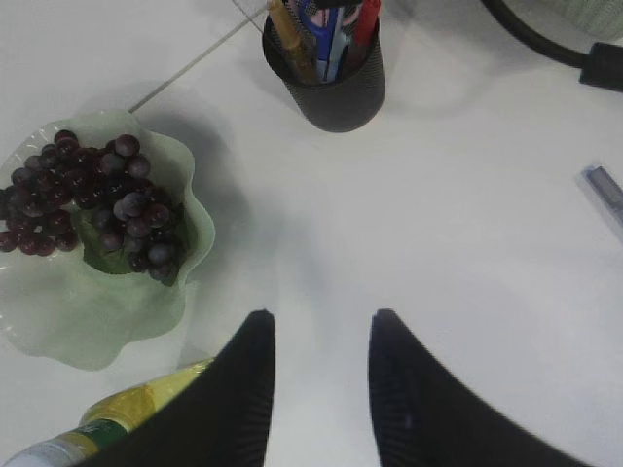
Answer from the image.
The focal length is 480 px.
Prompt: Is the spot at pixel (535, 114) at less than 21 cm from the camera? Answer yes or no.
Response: No.

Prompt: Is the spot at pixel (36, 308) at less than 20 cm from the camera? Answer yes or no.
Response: No.

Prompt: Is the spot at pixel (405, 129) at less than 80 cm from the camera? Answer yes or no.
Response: Yes.

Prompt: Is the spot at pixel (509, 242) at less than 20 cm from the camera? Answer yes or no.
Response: No.

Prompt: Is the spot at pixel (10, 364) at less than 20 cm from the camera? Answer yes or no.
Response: No.

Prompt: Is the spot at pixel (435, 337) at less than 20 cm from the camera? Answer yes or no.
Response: No.

